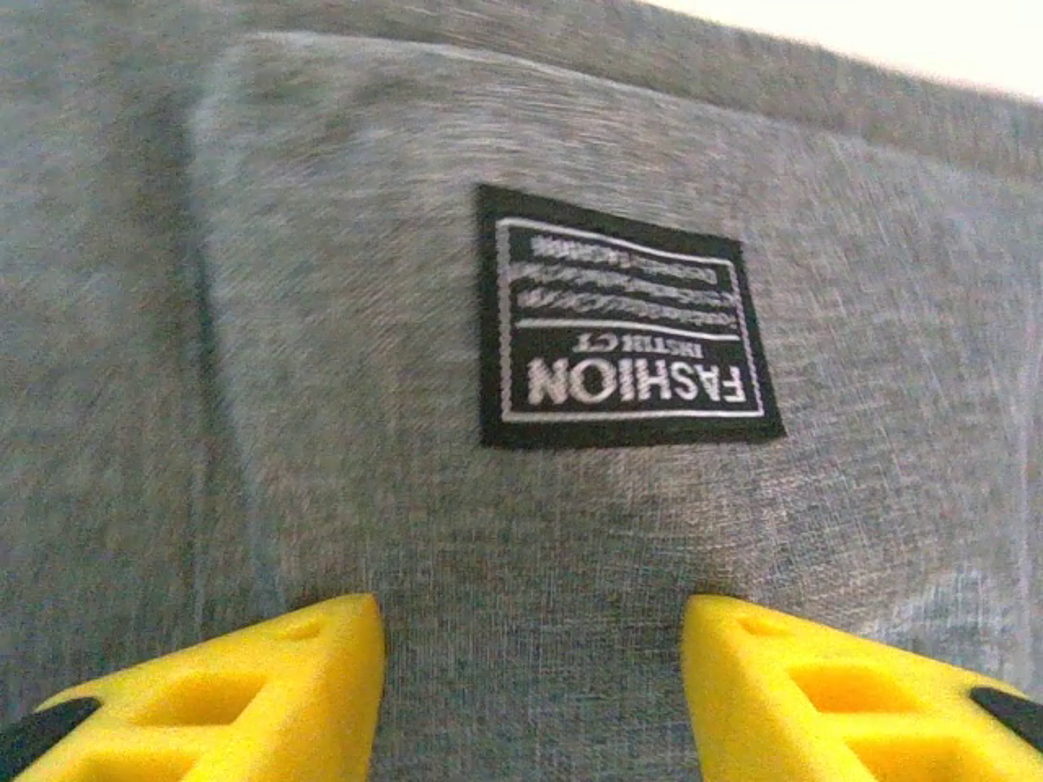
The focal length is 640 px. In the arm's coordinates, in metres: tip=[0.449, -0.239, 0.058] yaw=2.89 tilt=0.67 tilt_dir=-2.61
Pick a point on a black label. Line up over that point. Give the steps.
Black label: pixel (628, 321)
Going straight down, the gripper lands at: (520, 620)
Gap right in the picture ~ 0.023 m
Gap up in the picture ~ 0.046 m
Picture right, in the arm's axes = (cos(yaw), sin(yaw)) = (cos(2.89), sin(2.89)) = (-0.969, 0.249)
Picture up, in the arm's axes = (-sin(yaw), cos(yaw)) = (-0.249, -0.969)
Move = gap right * picture right + gap up * picture up = 0.023 * (-0.969, 0.249) + 0.046 * (-0.249, -0.969) = (-0.034, -0.039) m
Target = tip + move = (0.449, -0.239) + (-0.034, -0.039) = (0.415, -0.278) m
Distance to move = sqrt((-0.034)**2 + (-0.039)**2) = 0.052 m
Lined up to begin with (within 0.02 m)? 0.052 >= 0.02, so no
